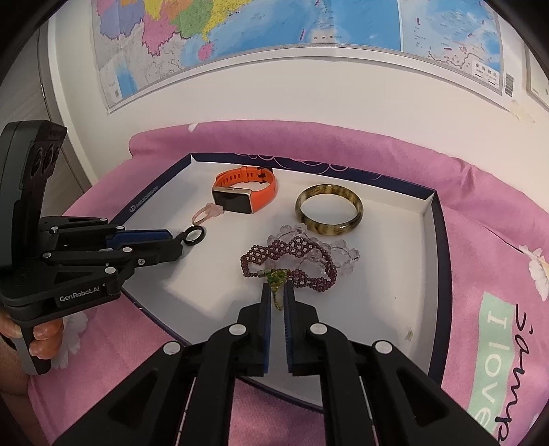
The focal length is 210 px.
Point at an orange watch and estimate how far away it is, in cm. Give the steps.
Pixel: (241, 200)
Endpoints: (212, 188), (276, 191)
Size in pixels = √((276 - 212)² + (191 - 188)²) = 64 px
Actual size ≈ 6.3 cm
Depth = focal length × actual size / size in pixels = 210 × 6.3 / 64 = 20.7 cm
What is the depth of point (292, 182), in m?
0.218
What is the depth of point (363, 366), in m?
0.064
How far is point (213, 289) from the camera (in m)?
0.149
